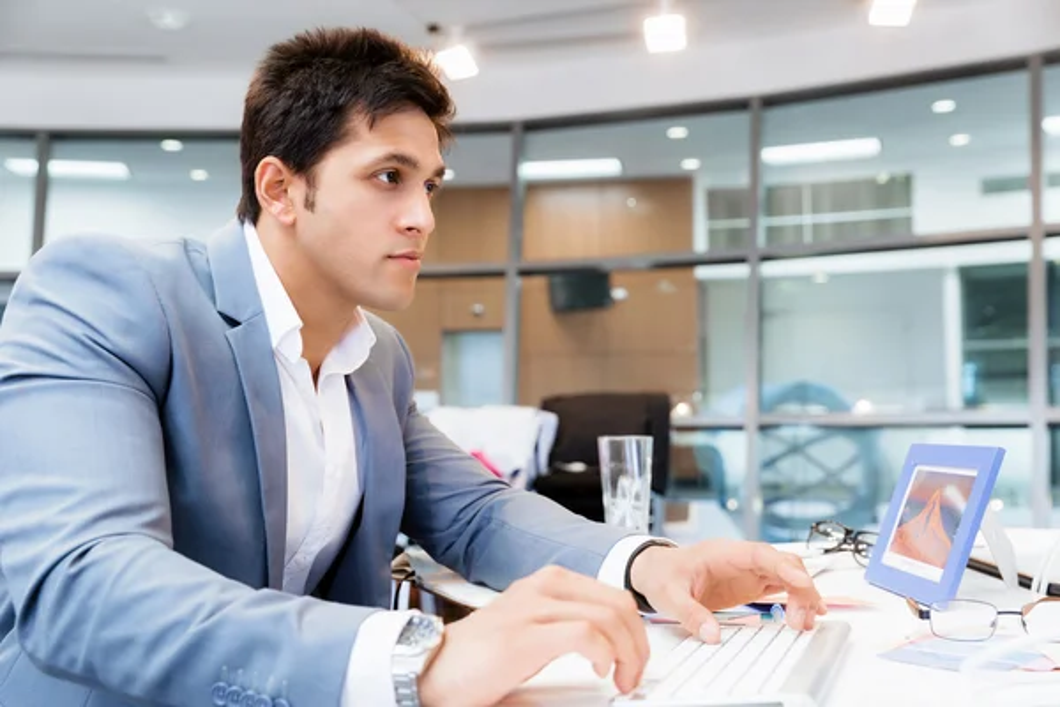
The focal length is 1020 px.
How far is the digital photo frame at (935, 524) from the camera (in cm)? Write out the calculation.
Edge pixels: (961, 445), (907, 599)
Physical size ≈ 17.8 cm
Size in pixels = √((961 − 907)² + (599 − 445)²) = 163 px
Depth = focal length × physical size ÷ size in pixels = 1020 × 17.8 ÷ 163 = 111.4 cm
